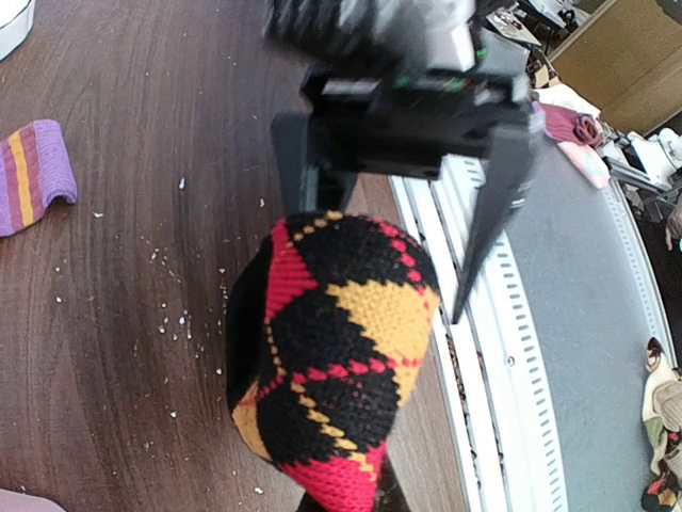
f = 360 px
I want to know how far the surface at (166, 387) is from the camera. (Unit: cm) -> ~19.7 centimeters
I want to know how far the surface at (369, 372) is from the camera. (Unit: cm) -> ~6.5 centimeters
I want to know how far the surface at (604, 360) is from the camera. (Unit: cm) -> ~36.9 centimeters
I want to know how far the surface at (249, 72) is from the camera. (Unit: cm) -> ~31.2 centimeters
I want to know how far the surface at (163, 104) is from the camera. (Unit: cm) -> ~26.4 centimeters
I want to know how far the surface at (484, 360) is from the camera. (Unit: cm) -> ~29.6 centimeters
